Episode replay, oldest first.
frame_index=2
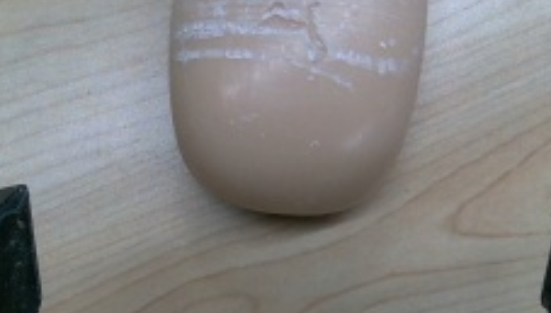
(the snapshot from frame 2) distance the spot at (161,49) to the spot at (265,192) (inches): 2.0
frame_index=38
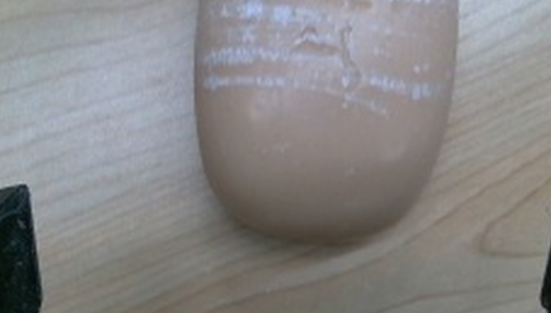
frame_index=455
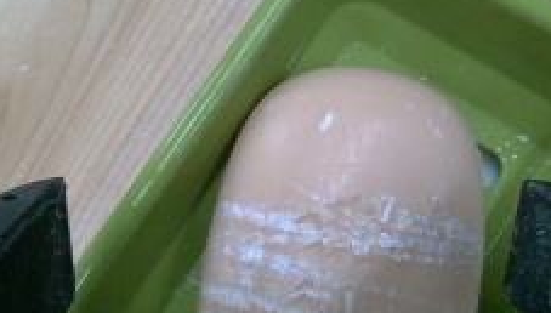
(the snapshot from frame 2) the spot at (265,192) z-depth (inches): 4.6
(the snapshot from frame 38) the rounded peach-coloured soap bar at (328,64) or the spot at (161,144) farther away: spot at (161,144)
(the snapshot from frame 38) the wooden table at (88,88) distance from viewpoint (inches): 5.2
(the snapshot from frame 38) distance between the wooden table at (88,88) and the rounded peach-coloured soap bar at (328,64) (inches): 2.5
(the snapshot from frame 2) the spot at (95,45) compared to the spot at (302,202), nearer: spot at (302,202)
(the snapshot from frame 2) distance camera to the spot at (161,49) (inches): 5.5
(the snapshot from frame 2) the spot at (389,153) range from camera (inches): 4.7
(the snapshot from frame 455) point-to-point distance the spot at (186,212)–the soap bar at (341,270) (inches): 1.8
